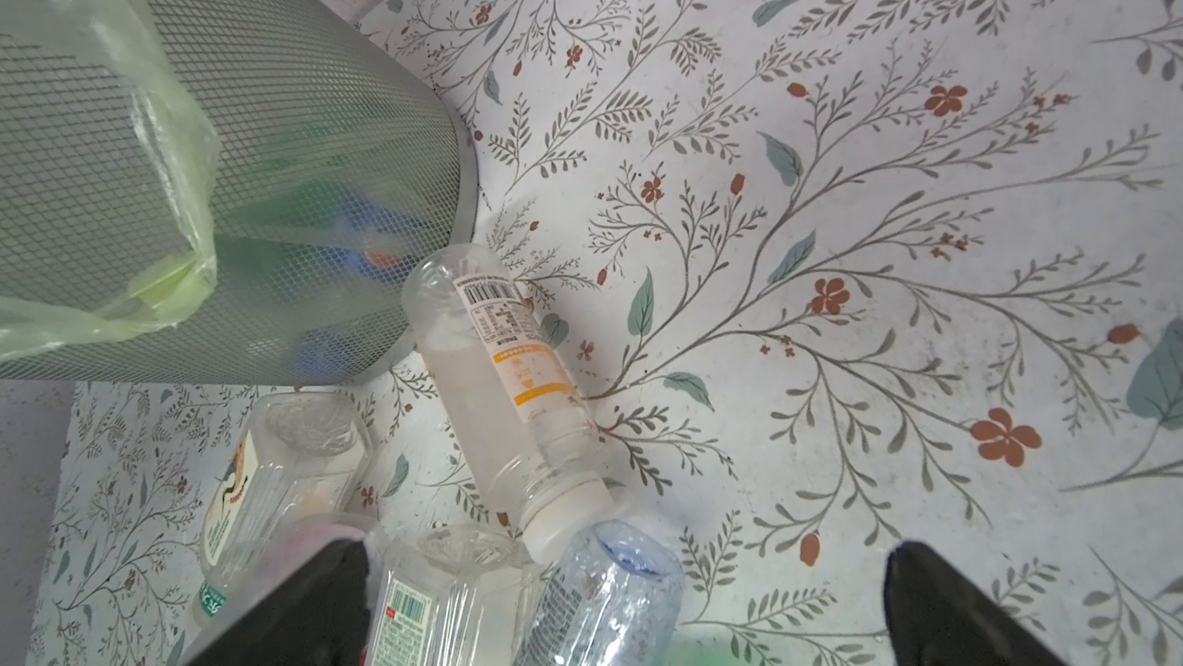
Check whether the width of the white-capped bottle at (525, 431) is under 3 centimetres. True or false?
false
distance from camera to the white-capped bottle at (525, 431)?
22.8 centimetres
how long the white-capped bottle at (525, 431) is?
14.5 centimetres
